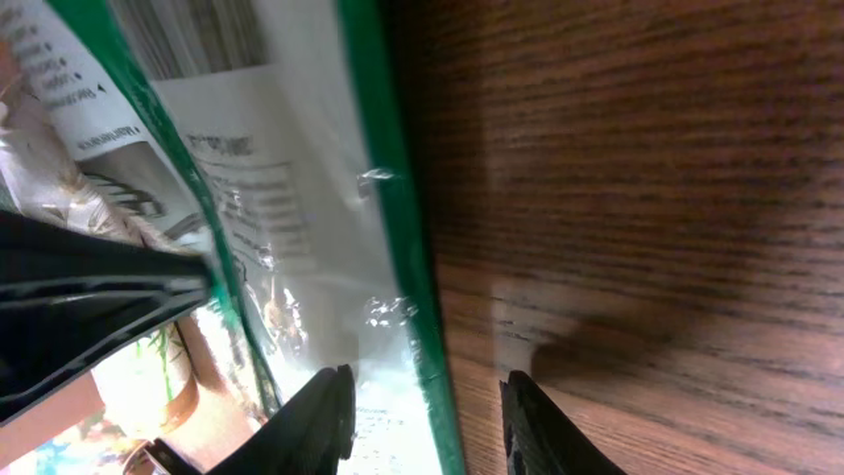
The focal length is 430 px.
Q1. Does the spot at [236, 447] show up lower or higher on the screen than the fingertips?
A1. lower

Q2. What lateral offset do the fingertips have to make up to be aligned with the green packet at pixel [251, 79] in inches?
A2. left: 1.2

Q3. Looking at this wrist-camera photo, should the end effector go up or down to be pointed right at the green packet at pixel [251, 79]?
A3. up

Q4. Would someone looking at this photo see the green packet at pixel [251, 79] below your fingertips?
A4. no

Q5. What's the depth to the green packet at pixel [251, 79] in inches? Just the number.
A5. 3.2

